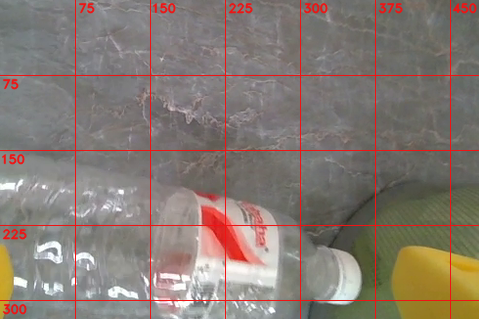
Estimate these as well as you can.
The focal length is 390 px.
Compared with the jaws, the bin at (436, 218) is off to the right.
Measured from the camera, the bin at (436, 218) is 8.9 inches away.
